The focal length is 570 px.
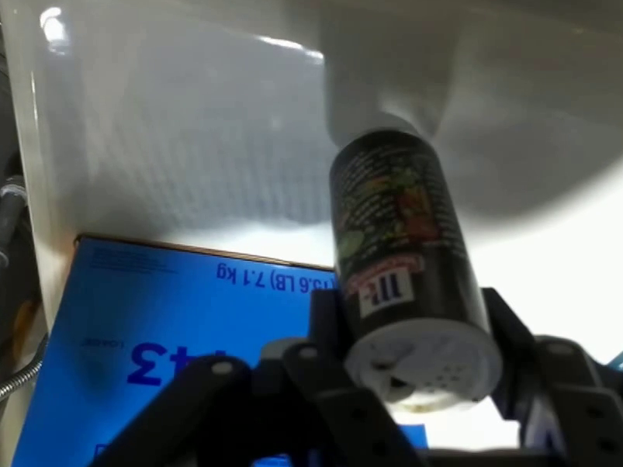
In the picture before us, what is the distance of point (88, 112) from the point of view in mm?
210

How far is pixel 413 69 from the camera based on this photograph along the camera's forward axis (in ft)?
0.661

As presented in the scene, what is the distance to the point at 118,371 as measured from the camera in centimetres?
21.3

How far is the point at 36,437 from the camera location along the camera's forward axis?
0.189 m

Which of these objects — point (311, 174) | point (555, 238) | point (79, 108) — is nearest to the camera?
point (79, 108)

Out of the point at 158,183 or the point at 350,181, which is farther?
the point at 158,183

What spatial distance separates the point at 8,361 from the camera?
64.0 centimetres

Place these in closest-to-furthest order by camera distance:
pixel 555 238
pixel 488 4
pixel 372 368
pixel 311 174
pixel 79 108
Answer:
pixel 372 368
pixel 488 4
pixel 79 108
pixel 311 174
pixel 555 238

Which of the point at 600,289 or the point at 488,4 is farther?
the point at 600,289

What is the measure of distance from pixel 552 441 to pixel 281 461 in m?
0.130

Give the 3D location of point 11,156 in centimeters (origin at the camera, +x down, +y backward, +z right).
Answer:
(-8.9, -65.9, -34.8)

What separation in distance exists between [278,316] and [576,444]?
0.172 metres

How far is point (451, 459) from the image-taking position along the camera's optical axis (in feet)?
0.309

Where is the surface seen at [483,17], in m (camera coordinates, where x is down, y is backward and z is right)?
(-0.070, -0.189, 0.056)

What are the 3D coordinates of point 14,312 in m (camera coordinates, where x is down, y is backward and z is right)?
(0.093, -0.659, -0.348)

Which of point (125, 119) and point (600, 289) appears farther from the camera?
point (600, 289)

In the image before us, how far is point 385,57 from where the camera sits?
0.197 meters

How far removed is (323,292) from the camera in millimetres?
159

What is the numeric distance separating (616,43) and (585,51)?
0.010 metres

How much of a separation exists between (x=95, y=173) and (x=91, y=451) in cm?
10.8

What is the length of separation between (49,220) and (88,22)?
0.332ft

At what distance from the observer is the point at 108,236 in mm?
259

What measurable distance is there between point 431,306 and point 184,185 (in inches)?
5.33
